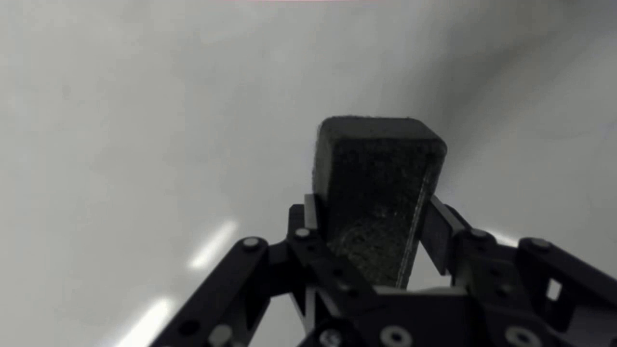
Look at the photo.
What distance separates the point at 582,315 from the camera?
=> About 10.0 cm
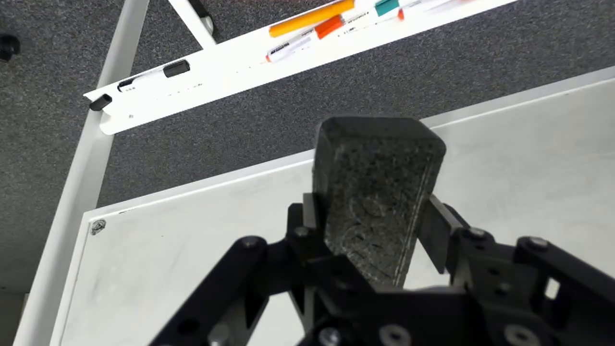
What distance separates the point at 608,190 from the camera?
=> About 32.1 cm
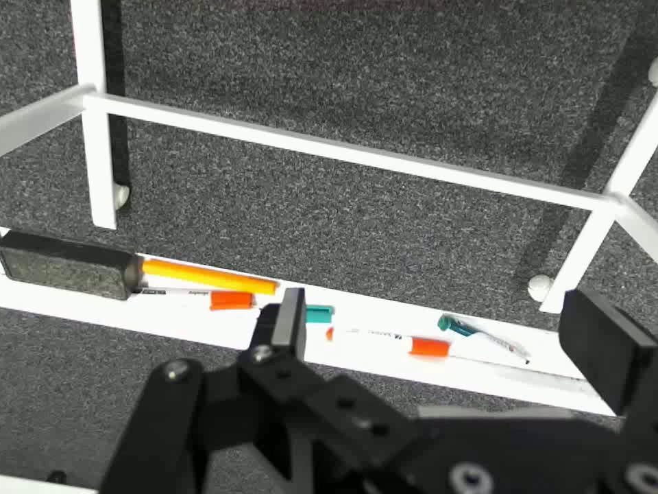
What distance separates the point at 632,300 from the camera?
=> About 142.8 cm
